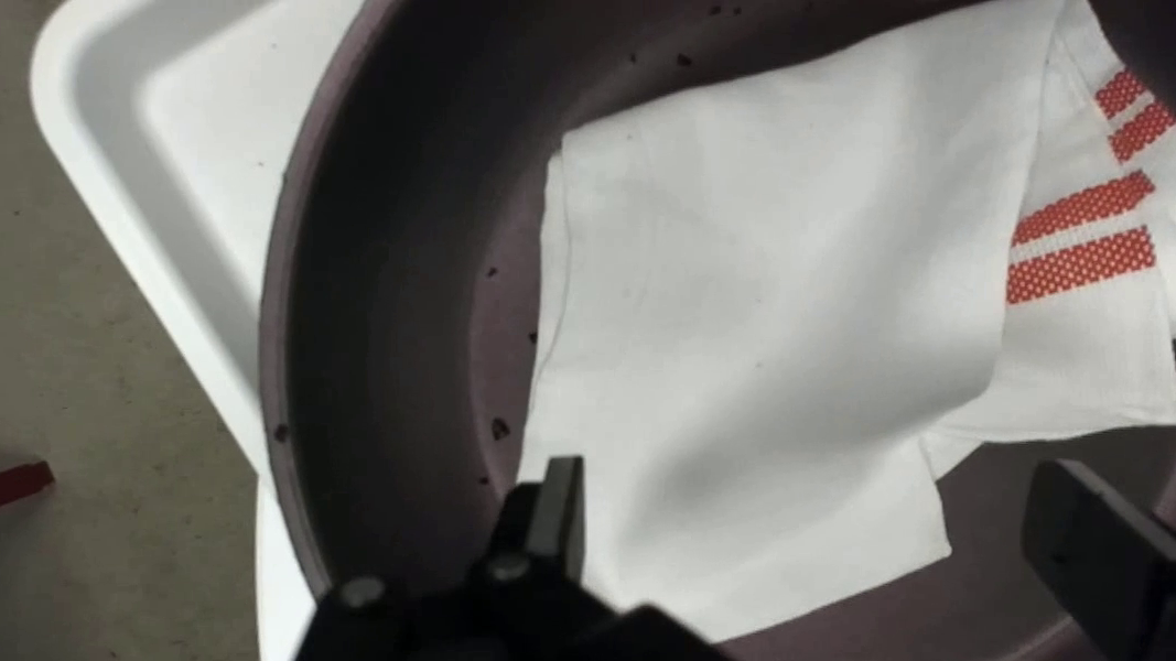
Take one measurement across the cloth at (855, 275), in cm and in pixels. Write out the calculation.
Physical size ≈ 15.1 cm
Edge pixels: (783, 70), (945, 532)
Apparent size = √((945 − 783)² + (532 − 70)²) = 490 px
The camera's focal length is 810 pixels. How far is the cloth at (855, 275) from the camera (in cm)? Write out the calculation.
Depth = focal length × physical size / apparent size = 810 × 15.1 / 490 = 25.0 cm
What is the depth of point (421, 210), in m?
0.248
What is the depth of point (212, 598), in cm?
111.8
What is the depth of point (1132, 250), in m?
0.191
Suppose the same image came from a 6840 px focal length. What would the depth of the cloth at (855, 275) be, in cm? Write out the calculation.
Depth = focal length × physical size / apparent size = 6840 × 15.1 / 490 = 210.8 cm
